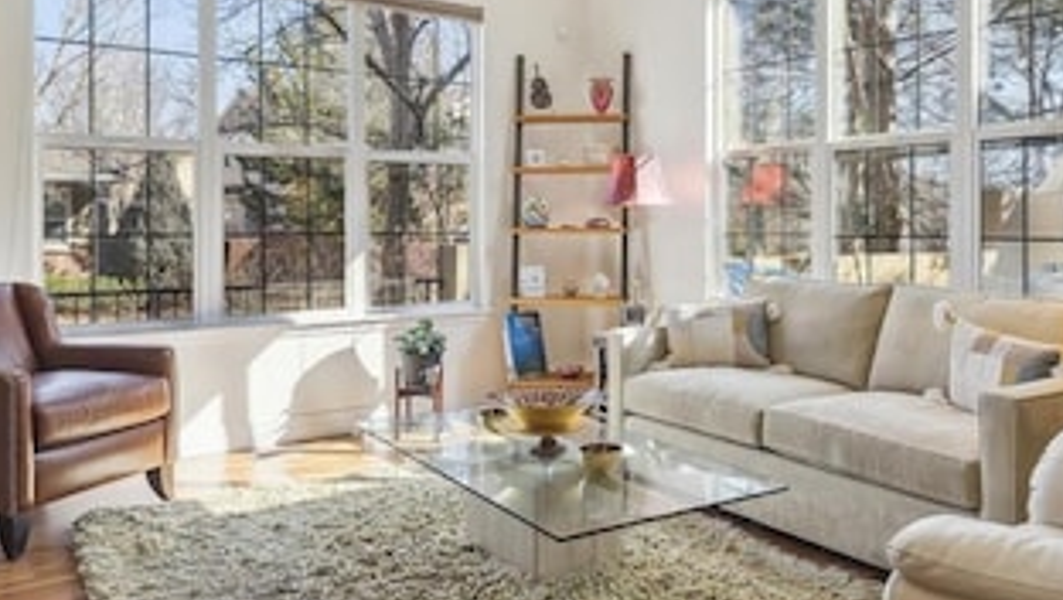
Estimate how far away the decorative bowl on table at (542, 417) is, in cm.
293.6
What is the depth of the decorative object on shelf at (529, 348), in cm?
524.2
